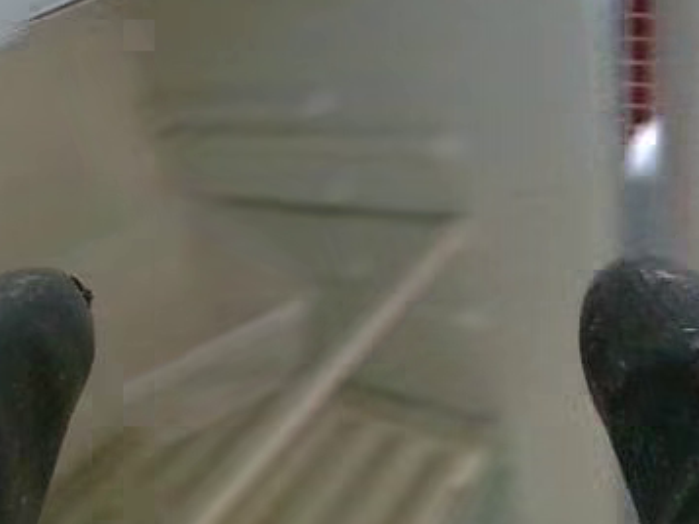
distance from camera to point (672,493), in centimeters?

Point (672,493) sits about 8.1 centimeters away.

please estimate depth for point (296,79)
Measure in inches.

Point (296,79) sits about 19.9 inches away.

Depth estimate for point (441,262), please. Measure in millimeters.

It's roughly 537 millimeters from the lens.

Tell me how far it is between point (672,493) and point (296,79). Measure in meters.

About 0.453 meters apart.

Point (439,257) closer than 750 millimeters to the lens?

yes

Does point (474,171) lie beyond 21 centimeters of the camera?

yes

